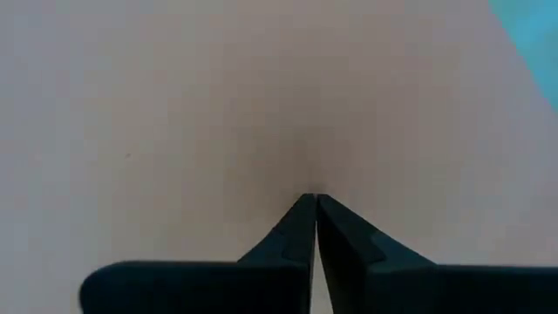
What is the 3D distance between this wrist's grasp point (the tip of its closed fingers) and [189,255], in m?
0.050

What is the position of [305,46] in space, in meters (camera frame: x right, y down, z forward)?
(0.008, -0.039, 0.096)

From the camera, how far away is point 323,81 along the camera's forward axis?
0.099 meters

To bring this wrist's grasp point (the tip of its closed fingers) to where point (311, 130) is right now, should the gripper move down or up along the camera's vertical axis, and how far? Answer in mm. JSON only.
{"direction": "up", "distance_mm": 30}

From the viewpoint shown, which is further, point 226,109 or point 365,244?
point 226,109

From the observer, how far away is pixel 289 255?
2.37 inches

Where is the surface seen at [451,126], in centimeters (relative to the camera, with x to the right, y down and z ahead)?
(6.2, -1.2, 10.3)

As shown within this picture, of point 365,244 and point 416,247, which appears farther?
point 416,247

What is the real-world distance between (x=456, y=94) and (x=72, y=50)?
134mm

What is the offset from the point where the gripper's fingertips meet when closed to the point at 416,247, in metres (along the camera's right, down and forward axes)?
(0.043, 0.016, 0.001)

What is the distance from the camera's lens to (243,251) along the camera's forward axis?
0.361 ft

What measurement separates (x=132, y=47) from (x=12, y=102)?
4.7cm

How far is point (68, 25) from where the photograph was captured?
3.66 inches

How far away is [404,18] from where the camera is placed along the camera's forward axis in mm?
95

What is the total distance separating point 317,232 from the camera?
91 millimetres

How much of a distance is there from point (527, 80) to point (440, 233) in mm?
64

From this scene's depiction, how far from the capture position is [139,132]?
10.0 cm

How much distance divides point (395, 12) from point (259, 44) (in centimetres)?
4.7

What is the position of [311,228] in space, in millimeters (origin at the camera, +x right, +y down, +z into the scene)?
(8, 18, 74)

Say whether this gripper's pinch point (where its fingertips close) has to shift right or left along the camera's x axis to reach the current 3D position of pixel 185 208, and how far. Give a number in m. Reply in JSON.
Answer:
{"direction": "left", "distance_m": 0.046}

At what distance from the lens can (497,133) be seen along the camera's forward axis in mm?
104

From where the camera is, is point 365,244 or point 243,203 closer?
point 365,244

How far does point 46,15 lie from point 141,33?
0.031m

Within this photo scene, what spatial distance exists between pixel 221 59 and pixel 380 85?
0.184 feet

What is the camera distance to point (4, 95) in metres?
0.097
